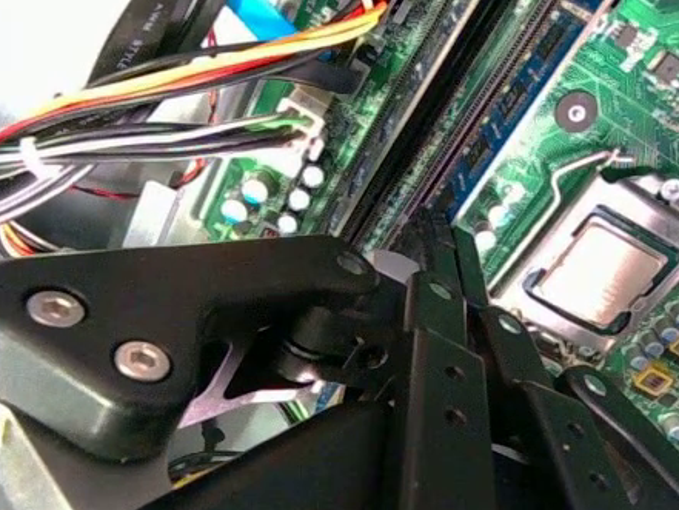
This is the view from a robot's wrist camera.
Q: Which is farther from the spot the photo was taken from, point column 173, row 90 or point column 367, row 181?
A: Point column 367, row 181
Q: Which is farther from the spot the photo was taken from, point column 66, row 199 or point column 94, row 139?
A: Point column 66, row 199
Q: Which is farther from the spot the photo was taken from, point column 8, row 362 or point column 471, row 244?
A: Point column 471, row 244
